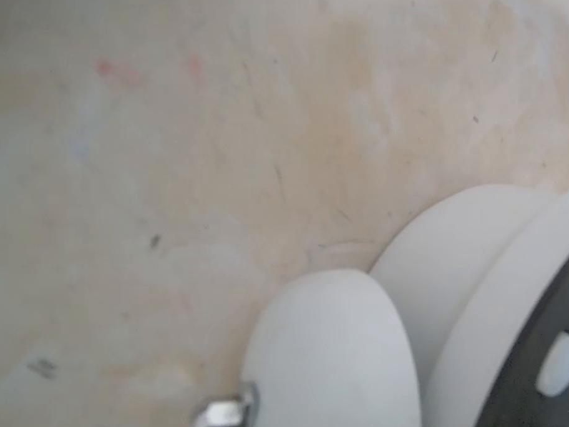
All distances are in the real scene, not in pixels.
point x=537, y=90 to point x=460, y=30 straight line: 3.5 cm
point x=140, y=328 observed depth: 8.5 cm
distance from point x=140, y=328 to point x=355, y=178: 5.0 cm
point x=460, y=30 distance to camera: 9.9 cm
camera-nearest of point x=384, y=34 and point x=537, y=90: point x=384, y=34
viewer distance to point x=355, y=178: 9.6 cm
